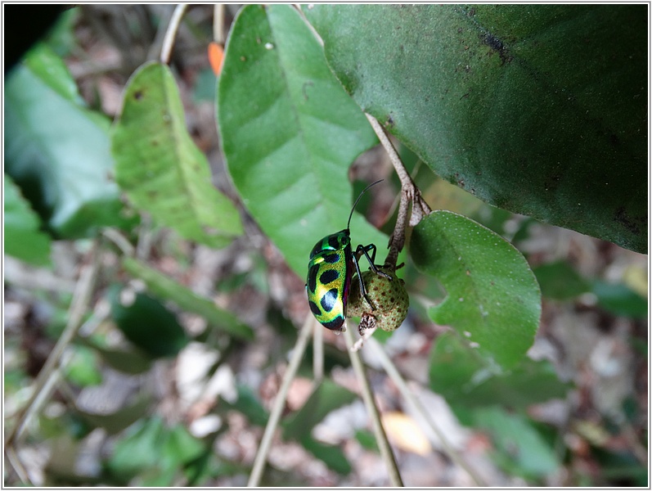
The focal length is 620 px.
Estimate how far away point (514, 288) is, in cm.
8.6
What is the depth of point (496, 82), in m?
0.08
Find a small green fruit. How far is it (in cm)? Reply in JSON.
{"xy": [380, 299], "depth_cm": 8.1}
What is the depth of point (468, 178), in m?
0.08
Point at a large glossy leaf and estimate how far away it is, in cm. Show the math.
Location: (510, 102)
Edges: (304, 9), (645, 159)
Span in pixels = √((645 - 304)² + (159 - 9)²) = 373 px
True span ≈ 4.8 cm
Distance from the camera = focal length · true span / span in pixels = 620 · 4.8 / 373 = 8.0 cm
